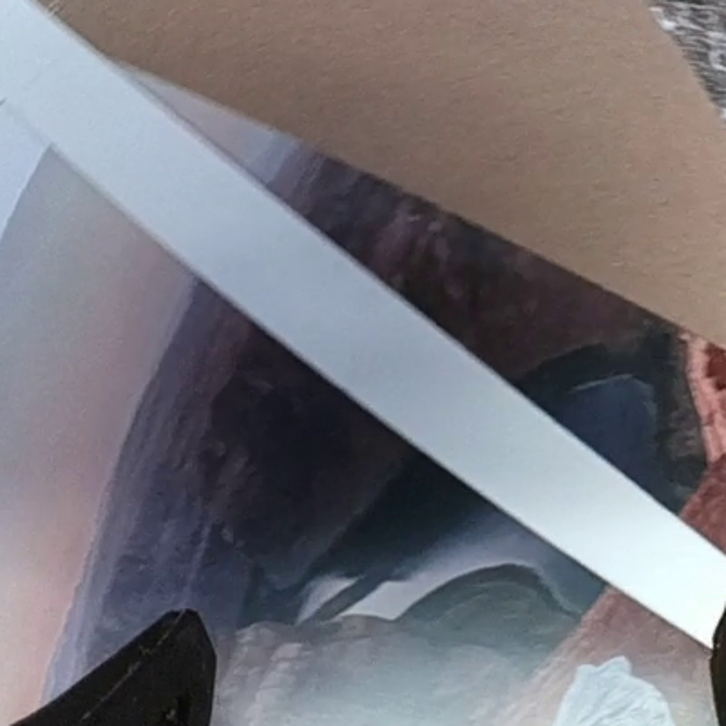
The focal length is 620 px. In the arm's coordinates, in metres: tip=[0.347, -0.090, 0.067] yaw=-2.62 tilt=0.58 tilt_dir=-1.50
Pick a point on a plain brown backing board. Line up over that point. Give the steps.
Plain brown backing board: at (455, 38)
Going straight down, the gripper lands at: (402, 562)
Error right in the image: about 0.016 m
Error up in the image: about 0.138 m
Image right, in the arm's axes = (cos(yaw), sin(yaw)) = (cos(-2.62), sin(-2.62)) = (-0.867, -0.498)
Image up, in the arm's axes = (-sin(yaw), cos(yaw)) = (0.498, -0.867)
Move = error right * image right + error up * image up = 0.016 * (-0.867, -0.498) + 0.138 * (0.498, -0.867) = (0.055, -0.128) m
New position = tip + move = (0.347, -0.090) + (0.055, -0.128) = (0.402, -0.218) m
Length of the move = sqrt(0.055^2 + (-0.128)^2) = 0.139 m
Lined up before moving (within 0.02 m)? 0.139 >= 0.02, so no
